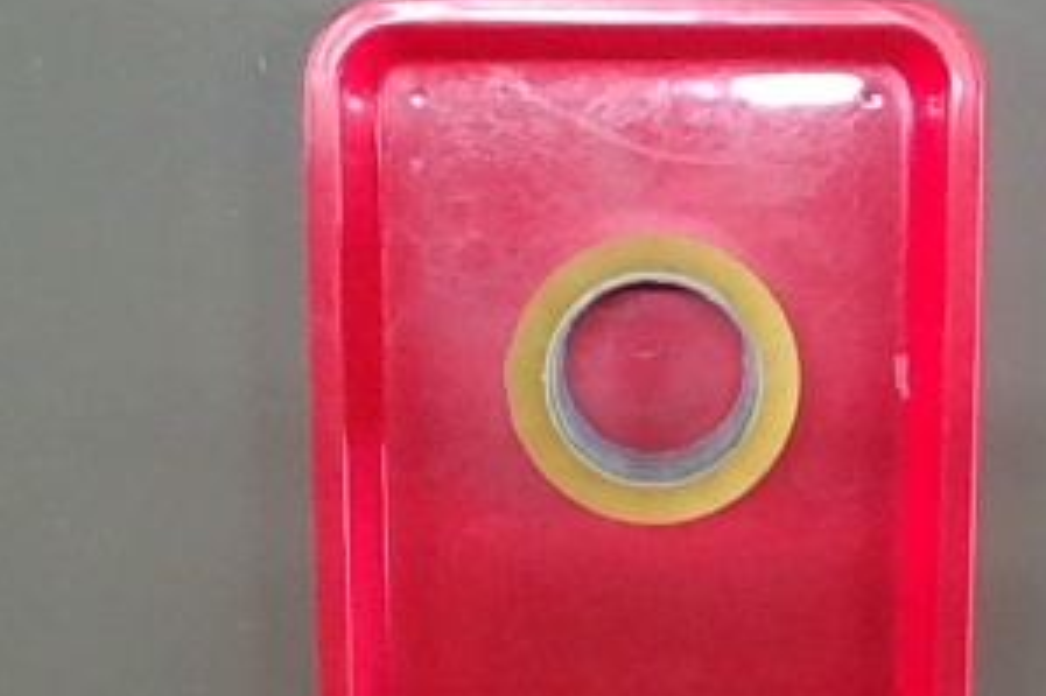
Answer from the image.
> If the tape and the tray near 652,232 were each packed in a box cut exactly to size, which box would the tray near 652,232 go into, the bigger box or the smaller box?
the bigger box
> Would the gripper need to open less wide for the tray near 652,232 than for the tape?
no
